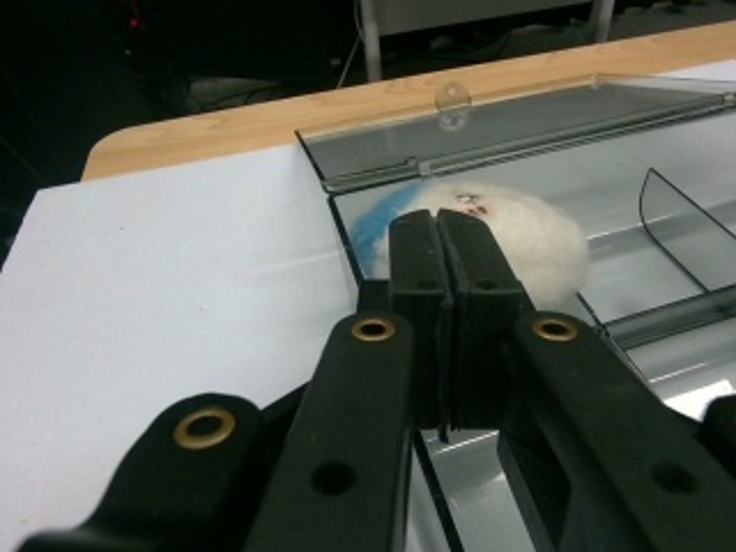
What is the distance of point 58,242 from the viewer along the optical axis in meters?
0.236

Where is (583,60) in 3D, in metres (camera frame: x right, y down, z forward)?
(0.154, -0.154, 0.346)

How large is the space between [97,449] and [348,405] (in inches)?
5.10

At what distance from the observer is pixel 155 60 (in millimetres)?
1756

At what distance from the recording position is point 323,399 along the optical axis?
63 millimetres

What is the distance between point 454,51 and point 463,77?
1800 mm

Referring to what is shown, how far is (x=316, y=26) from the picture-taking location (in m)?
1.652

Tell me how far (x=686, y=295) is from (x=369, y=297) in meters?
0.134

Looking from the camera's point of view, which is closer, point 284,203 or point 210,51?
point 284,203

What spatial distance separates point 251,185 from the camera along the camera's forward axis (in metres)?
0.253

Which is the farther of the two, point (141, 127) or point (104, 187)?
point (141, 127)

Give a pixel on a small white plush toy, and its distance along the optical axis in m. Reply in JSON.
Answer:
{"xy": [525, 238], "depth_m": 0.121}

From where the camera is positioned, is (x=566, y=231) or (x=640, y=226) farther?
(x=640, y=226)

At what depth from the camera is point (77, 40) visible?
4.014 ft

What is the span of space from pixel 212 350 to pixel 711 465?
0.158 meters

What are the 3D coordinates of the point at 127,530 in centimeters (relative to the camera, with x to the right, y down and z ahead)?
(-2.2, 2.4, 4.8)

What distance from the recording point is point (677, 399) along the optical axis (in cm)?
14.1

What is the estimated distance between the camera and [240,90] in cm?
190.6
